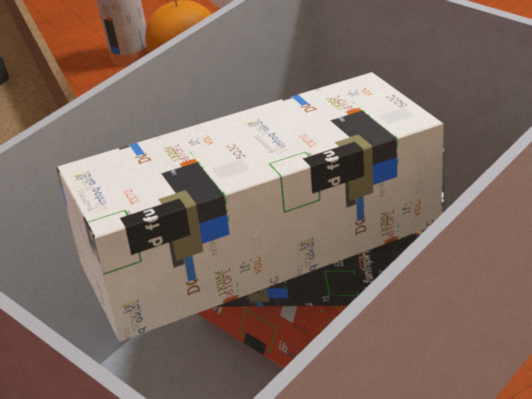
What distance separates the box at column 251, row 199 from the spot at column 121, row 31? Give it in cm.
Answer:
around 57.7 cm
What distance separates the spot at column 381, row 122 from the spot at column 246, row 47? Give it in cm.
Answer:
around 19.9 cm
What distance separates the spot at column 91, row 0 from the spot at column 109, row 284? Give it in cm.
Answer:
around 77.6 cm
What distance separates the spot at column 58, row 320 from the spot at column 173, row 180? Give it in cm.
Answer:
around 20.8 cm
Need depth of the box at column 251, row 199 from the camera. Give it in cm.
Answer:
around 48.3 cm
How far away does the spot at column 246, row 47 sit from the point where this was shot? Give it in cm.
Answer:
around 68.8 cm
